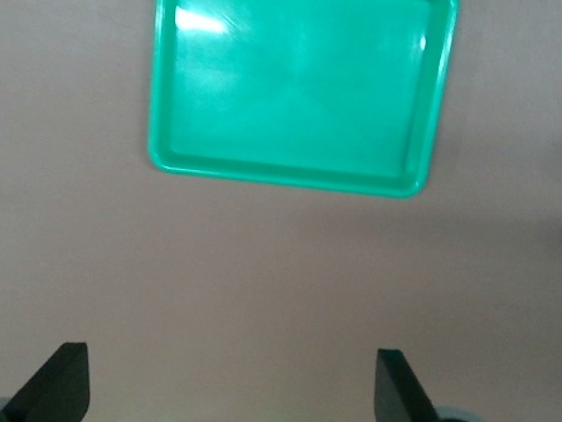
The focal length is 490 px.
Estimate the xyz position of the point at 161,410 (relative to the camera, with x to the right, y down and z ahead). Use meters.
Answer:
(-0.174, 0.289, 0.713)

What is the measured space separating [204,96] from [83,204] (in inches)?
8.37

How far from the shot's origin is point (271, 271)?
65.4 centimetres

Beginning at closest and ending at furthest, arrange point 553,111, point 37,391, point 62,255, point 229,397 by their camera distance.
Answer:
point 37,391 < point 553,111 < point 62,255 < point 229,397

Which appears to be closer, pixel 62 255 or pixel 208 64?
pixel 208 64

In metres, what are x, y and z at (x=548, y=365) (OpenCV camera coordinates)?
(0.374, 0.216, 0.701)

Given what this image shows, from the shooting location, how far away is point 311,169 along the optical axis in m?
0.614

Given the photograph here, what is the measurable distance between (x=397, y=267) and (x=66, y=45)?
1.646 feet

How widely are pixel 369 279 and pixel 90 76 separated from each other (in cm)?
44.0

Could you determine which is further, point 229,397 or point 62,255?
point 229,397

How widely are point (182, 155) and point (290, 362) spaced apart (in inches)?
12.78

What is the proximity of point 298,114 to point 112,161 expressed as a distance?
24.1cm

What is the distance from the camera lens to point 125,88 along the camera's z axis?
22.97 inches

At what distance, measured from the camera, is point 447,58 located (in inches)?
22.02

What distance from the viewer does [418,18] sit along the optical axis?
566 mm

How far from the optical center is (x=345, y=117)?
1.960ft

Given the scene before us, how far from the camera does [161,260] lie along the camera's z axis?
0.647m

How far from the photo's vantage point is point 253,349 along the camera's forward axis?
2.253 feet

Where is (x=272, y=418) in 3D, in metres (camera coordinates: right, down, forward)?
(-0.012, 0.301, 0.719)

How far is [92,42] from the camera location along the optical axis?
1.861 feet

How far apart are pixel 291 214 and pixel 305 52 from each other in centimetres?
20.2

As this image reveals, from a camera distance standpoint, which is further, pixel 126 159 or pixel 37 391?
pixel 126 159

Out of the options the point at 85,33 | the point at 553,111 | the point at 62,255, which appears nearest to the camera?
the point at 85,33
